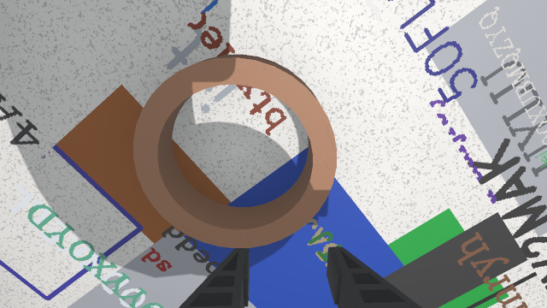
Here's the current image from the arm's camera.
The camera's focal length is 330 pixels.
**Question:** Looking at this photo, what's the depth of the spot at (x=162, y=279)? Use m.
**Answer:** 0.215m

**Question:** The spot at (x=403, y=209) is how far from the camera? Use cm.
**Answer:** 19.6cm

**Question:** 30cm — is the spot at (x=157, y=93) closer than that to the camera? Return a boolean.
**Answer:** true

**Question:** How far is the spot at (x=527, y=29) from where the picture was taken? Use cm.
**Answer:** 16.1cm

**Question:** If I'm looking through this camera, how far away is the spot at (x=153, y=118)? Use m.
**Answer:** 0.154m

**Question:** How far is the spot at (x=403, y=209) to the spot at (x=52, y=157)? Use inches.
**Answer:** 8.1in

